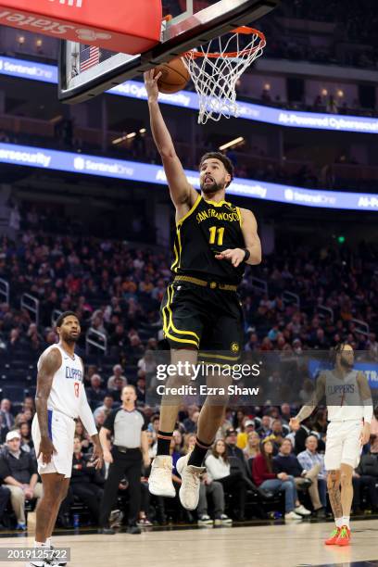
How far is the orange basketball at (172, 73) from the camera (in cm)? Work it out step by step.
Endpoints: (157, 83), (188, 69)
Actual size ≈ 25.3 cm
Size in pixels = √((188 − 157)² + (83 − 69)²) = 34 px
Focal length ≈ 890 px
Depth = focal length × actual size / size in pixels = 890 × 25.3 / 34 = 662.3 cm
